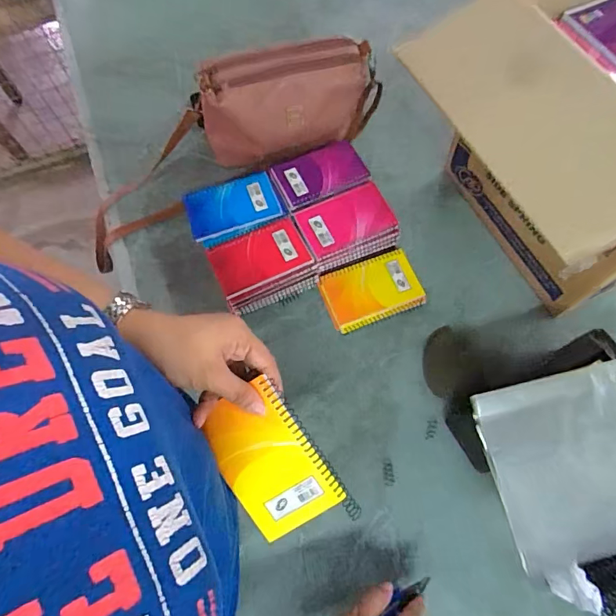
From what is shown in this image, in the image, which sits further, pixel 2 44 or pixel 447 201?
pixel 2 44

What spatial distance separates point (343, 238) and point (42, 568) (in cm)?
51.6

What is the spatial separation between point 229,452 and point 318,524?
21.8cm

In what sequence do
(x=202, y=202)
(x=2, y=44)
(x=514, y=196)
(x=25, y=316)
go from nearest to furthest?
(x=25, y=316), (x=514, y=196), (x=202, y=202), (x=2, y=44)

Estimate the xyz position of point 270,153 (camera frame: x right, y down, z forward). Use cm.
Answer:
(-6.0, -24.7, 70.4)

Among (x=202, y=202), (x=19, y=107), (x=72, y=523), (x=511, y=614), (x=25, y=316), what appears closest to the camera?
(x=72, y=523)

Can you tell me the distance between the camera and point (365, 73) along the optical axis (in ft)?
2.131

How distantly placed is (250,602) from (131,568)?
1.264 feet

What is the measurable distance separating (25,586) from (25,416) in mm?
65

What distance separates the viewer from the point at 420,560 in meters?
0.508

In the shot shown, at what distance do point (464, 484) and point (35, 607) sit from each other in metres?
0.496

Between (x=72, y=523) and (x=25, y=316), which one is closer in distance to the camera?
(x=72, y=523)

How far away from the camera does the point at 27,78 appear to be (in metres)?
1.451

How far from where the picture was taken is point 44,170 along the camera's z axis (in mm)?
1634

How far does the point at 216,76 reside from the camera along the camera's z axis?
0.622 meters

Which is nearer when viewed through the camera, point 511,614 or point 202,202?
point 511,614

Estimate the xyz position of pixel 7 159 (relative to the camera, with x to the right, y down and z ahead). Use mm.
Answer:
(-1070, -527, 1569)

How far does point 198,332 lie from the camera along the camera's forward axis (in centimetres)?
34.0

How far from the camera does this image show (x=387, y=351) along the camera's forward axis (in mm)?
608

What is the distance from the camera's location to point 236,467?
38.1 centimetres

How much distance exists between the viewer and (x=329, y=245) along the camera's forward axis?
61.7 centimetres

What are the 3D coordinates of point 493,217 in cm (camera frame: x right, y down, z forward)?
(27.5, -13.5, 65.4)

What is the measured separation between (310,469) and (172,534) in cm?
17.7
